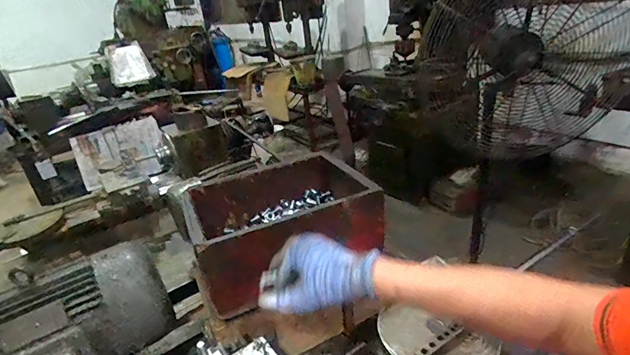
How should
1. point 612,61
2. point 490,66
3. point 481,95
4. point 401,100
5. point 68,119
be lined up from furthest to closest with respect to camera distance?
point 68,119 > point 401,100 > point 612,61 > point 481,95 > point 490,66

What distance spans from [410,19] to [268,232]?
1824 millimetres

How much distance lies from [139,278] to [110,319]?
0.074 meters

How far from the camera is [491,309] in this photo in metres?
0.381

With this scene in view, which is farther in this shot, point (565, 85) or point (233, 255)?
point (565, 85)

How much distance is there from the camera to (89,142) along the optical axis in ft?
8.314

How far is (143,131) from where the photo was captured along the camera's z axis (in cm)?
266.9

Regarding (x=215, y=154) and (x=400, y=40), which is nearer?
(x=215, y=154)

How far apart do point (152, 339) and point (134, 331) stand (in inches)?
1.37

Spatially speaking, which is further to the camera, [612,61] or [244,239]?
[612,61]

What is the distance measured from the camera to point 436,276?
1.319ft

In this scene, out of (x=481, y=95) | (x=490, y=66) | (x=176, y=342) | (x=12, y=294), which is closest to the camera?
(x=12, y=294)

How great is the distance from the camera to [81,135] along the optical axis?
2505 mm

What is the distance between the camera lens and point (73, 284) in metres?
0.590

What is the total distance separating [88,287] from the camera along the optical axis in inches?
23.51

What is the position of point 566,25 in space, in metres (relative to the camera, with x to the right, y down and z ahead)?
(0.705, -0.427, 1.040)

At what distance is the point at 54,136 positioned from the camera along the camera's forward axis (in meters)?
2.427

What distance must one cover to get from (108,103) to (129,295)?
2.293 m

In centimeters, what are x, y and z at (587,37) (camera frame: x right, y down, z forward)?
(79.0, -40.7, 107.6)

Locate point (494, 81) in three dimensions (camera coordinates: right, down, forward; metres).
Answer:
(0.638, -0.342, 1.321)

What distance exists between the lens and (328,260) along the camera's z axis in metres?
0.419

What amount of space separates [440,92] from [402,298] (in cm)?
146.8

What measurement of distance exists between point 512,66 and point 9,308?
1382 millimetres
